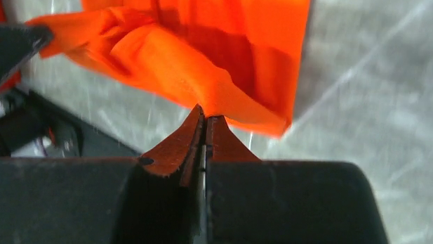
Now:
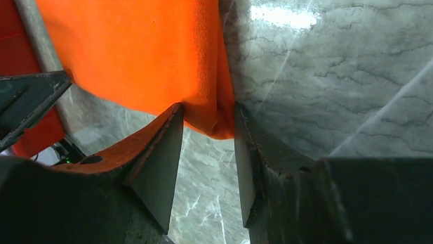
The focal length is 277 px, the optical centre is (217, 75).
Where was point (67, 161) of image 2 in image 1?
[22, 109]
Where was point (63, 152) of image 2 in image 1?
[13, 100]
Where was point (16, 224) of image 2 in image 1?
on the gripper
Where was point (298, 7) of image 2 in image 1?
out of view
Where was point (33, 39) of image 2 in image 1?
out of view
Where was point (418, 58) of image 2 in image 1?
out of view
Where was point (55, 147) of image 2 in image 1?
[3, 96]
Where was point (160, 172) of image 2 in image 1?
on the gripper
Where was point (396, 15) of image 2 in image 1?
out of view
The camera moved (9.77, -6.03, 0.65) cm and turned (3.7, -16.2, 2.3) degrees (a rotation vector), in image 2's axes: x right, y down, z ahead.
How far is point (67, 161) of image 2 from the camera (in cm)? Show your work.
Same point in image 1: (22, 109)
Lens distortion: small
Corrected for the turn = (22, 109) rotated by (-3.7, 16.2, -2.3) degrees = (122, 127)
Disparity in x = 122 - 67 = 55 px
Pixels from centre = 122 - 217 = -95 px
Depth = (focal length * move right - pixels from centre * move ahead) / disparity = (277 * 9.77 - (-95) * 0.65) / 55 = (2706.29 - (-61.75)) / 55 = 2768.04 / 55 = 50.3 cm
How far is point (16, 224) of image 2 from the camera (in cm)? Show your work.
Same point in image 1: it moves with the camera, so can't triangulate
Depth: about 3.4 cm
